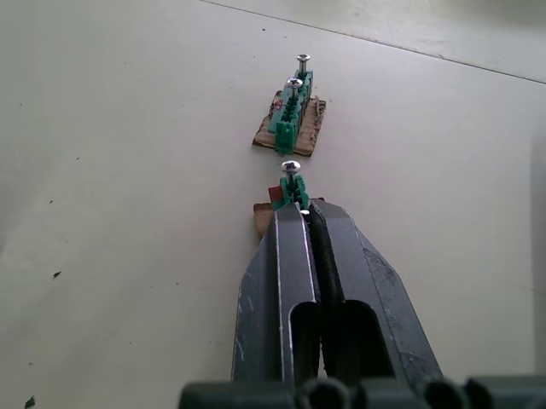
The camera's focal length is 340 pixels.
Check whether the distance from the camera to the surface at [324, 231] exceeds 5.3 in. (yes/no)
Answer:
no
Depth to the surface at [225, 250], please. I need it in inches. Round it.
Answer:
approximately 5 in
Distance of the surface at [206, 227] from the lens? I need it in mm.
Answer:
approximately 128 mm
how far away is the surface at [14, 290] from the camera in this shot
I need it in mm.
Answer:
approximately 111 mm
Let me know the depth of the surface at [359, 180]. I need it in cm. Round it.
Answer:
approximately 14 cm
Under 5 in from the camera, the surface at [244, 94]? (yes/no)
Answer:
no
